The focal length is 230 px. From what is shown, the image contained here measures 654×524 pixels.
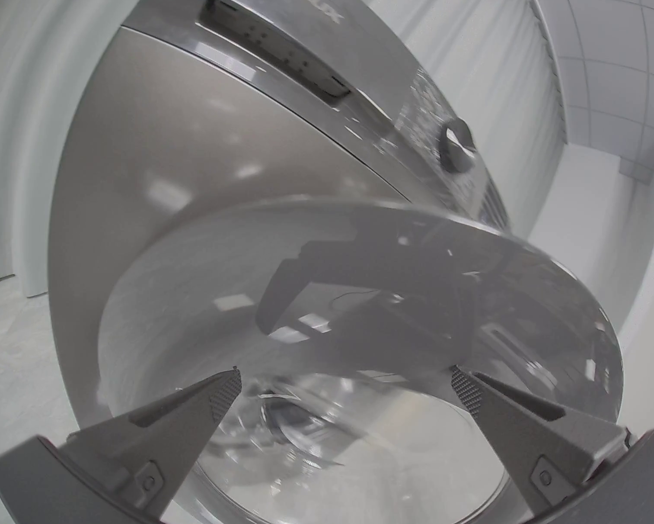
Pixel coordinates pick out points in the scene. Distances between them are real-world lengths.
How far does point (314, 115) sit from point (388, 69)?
81 millimetres

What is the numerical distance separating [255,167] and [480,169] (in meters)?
0.29

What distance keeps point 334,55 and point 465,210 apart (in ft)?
0.77

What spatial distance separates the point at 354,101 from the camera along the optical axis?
15.2 centimetres

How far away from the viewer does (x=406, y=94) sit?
165 mm

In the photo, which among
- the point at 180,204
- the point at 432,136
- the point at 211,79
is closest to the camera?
the point at 211,79

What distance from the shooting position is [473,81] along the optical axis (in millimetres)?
756

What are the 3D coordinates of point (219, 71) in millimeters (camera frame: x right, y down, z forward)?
(-73, -124, 112)

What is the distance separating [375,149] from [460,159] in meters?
0.11

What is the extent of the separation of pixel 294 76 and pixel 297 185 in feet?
0.27

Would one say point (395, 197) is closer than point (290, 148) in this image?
No

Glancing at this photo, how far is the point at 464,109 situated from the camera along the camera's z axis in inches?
31.81

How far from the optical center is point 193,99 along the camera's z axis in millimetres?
114

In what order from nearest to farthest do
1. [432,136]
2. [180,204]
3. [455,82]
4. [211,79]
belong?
1. [211,79]
2. [180,204]
3. [432,136]
4. [455,82]

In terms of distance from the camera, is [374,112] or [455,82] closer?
[374,112]

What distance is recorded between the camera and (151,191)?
0.425ft

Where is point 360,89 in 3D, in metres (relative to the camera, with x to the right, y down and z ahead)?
(0.024, -0.132, 0.144)

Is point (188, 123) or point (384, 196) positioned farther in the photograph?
point (384, 196)

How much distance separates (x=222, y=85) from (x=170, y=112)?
38mm

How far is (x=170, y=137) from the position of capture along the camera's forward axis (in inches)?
4.71

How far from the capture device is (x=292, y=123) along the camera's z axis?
0.482 feet

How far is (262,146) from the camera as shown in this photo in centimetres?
14.7

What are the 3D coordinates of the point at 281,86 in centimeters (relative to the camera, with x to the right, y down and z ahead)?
(-3.3, -12.2, 13.1)
